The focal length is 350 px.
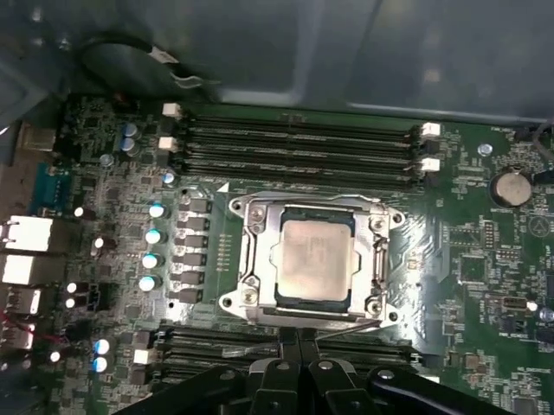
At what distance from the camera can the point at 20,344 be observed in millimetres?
178

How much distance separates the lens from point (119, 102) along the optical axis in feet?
0.654

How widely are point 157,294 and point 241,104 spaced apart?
0.408 feet

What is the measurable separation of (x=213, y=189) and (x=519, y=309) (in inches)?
7.43

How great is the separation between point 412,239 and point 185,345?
14.2 cm

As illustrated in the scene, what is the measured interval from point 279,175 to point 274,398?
0.440 ft

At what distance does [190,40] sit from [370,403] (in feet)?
0.531

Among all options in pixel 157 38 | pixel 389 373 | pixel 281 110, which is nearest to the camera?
pixel 389 373

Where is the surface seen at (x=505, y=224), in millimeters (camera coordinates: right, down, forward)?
(136, 8, 200)

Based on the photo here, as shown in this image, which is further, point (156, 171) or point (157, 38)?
point (156, 171)

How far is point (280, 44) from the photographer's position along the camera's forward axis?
0.156m

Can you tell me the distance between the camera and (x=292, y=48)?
0.158 m

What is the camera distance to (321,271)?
0.189 m

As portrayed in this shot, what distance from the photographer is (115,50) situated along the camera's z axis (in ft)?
0.546

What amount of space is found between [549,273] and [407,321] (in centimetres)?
8.8

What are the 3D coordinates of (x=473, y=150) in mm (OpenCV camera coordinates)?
(121, -37, 207)

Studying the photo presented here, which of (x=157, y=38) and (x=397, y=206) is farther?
(x=397, y=206)

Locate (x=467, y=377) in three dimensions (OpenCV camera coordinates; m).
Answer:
(0.107, 0.092, 0.189)

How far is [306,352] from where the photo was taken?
129 millimetres

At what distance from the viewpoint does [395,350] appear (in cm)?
18.8

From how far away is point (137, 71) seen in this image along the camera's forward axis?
184mm

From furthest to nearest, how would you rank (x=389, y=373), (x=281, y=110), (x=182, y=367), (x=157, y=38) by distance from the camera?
(x=281, y=110)
(x=182, y=367)
(x=157, y=38)
(x=389, y=373)
